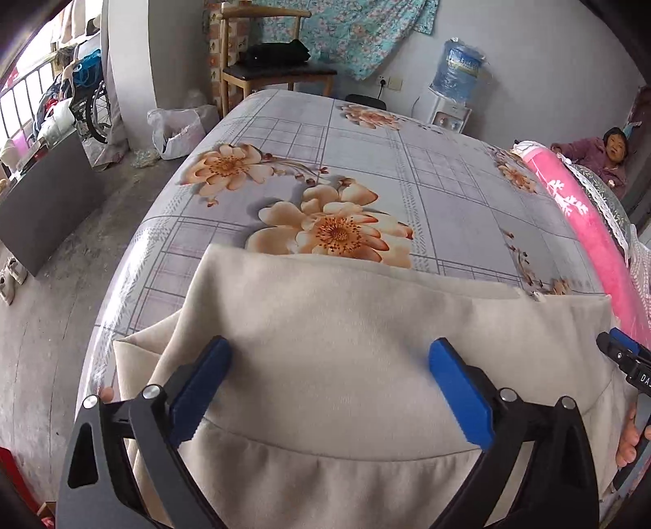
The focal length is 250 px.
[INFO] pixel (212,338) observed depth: 9.6 cm.
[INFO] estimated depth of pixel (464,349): 10.8 cm.
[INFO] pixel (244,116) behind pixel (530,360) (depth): 17.2 cm.
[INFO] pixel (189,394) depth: 6.8 cm.
